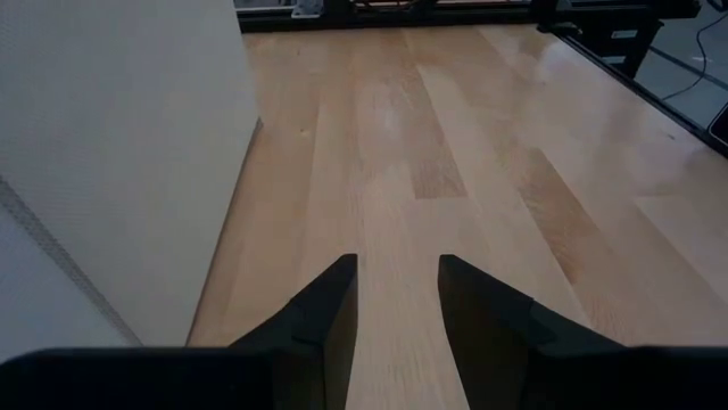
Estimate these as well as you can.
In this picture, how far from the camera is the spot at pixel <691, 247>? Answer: 255 mm
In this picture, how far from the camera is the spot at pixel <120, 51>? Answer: 158 mm
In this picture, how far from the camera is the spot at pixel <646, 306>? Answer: 220 mm
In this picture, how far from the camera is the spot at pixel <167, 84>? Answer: 199 mm
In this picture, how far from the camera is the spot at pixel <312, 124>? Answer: 390 mm
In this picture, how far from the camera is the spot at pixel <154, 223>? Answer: 179 mm
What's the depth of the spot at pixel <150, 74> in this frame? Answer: 181 mm
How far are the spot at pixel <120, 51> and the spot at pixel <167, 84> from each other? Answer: 41 mm
